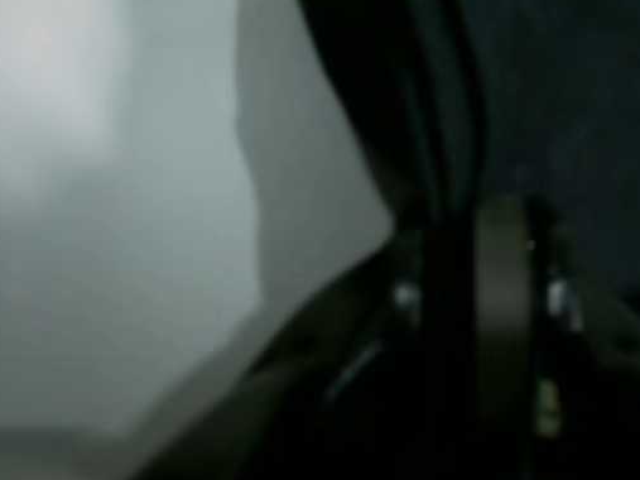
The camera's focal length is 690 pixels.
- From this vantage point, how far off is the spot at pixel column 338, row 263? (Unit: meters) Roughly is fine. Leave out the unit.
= 0.15
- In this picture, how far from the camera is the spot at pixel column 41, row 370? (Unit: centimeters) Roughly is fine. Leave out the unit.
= 16
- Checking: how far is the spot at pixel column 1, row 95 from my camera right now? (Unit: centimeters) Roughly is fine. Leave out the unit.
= 16
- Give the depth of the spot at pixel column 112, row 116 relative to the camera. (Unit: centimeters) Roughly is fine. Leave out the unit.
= 16
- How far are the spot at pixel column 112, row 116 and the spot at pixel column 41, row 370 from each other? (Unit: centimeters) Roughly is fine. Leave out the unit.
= 6
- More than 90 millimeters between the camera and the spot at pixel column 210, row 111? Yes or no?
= yes
